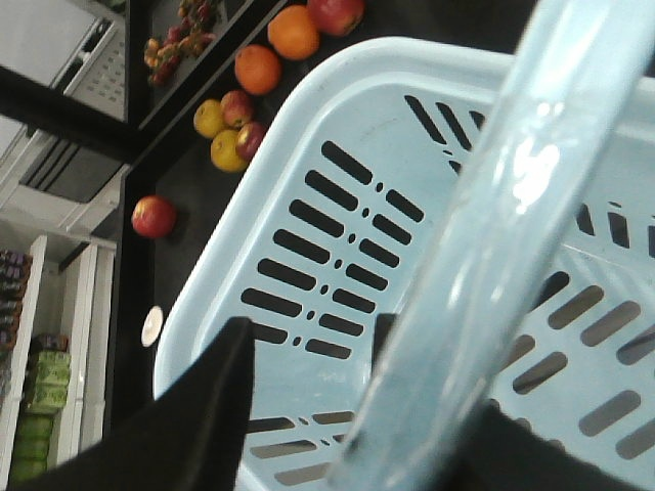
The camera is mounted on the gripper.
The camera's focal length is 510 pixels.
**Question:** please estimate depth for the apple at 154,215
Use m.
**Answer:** 1.066 m

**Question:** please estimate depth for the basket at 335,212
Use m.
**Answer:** 0.269 m

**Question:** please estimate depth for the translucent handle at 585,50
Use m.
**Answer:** 0.071 m

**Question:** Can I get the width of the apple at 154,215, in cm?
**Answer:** 8.7 cm

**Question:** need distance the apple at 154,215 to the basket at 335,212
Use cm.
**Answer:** 87.1 cm

